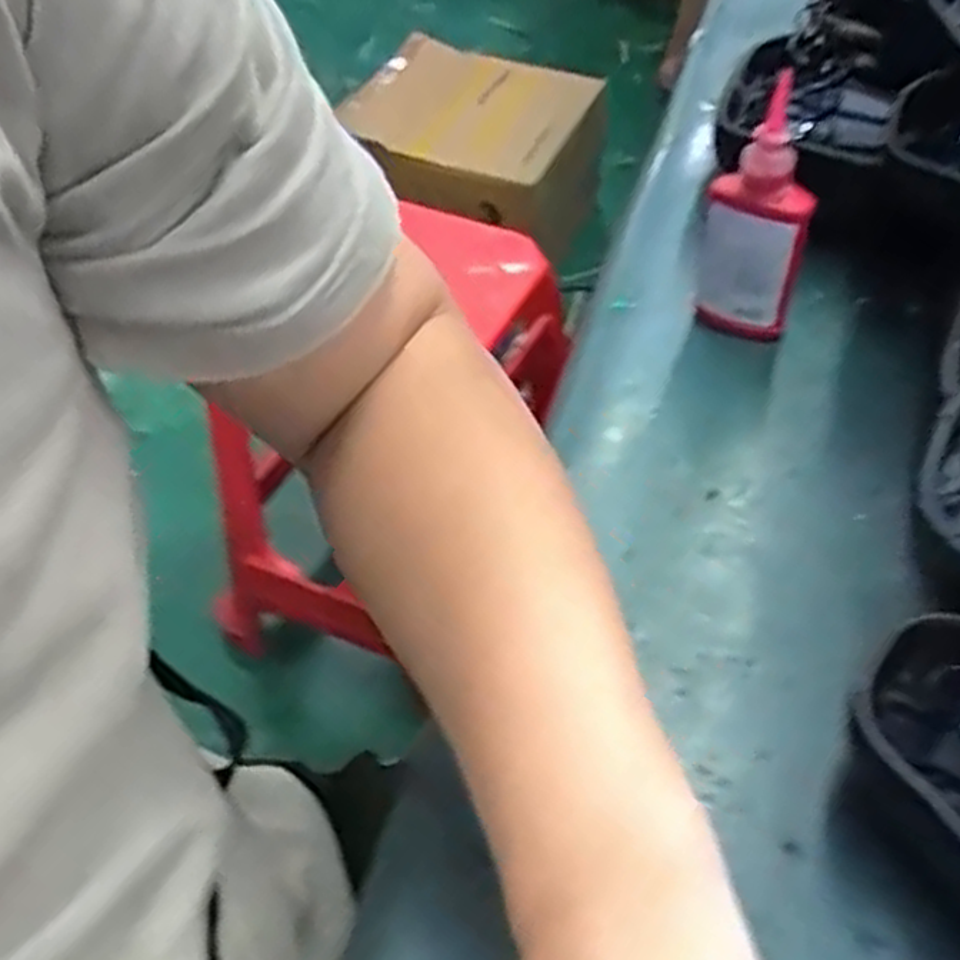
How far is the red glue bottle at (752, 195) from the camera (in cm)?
56.0
